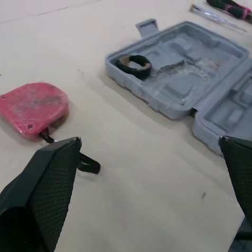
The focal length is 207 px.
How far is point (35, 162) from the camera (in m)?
0.07
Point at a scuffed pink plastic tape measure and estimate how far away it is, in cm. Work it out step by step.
Position in the image: (27, 107)
Opposite edges: (11, 91), (59, 126)
Span in the image = √((59 − 11)² + (126 − 91)²) = 59 px
Actual span ≈ 5.6 cm
Distance from the camera = focal length × actual span / span in the image = 207 × 5.6 / 59 = 19.6 cm
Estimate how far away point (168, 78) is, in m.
0.25
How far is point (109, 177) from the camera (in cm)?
17.0
